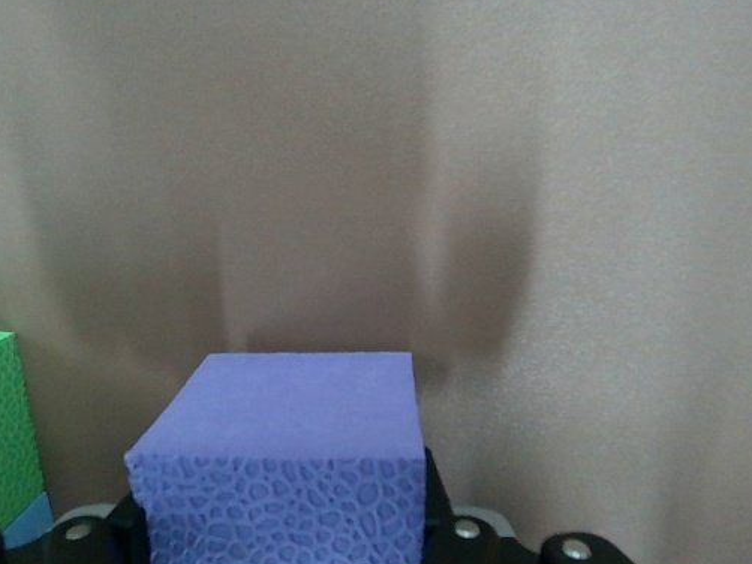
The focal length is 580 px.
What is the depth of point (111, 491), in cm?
20.1
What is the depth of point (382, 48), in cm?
15.1
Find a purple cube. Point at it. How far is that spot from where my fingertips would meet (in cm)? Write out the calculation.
Where the fingertips would meet: pixel (297, 495), depth ≈ 16.4 cm
Purple cube: pixel (277, 477), depth ≈ 11.3 cm
Forward = object depth − fingertip depth = 11.3 − 16.4 = -5.1 cm
Right of the fingertips ≈ -0.1 cm
Down from the fingertips ≈ -2.3 cm
Distance = √(forward² + right² + down²) = √((-5.1)² + (-0.1)² + (-2.3)²) = 5.6 cm
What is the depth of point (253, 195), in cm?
16.6
